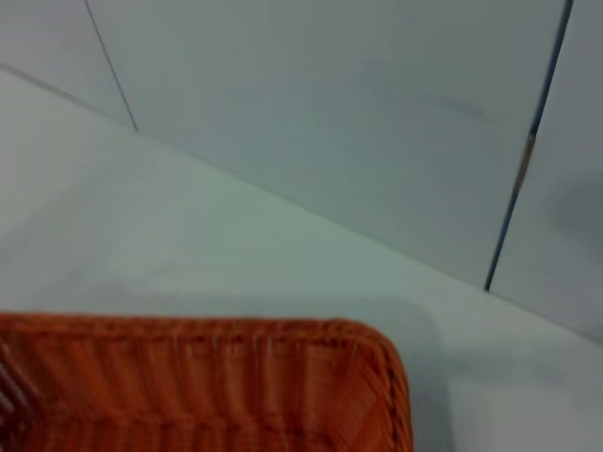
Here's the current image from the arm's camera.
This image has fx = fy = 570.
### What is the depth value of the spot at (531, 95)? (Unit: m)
Around 0.316 meters.

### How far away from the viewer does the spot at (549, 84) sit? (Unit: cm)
Around 30.5 centimeters.

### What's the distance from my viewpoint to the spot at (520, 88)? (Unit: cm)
Around 31.7 centimeters.

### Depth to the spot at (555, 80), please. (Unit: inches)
Around 11.9 inches.

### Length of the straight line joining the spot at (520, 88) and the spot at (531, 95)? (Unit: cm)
Around 0.7 centimeters.

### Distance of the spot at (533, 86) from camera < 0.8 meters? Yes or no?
Yes.

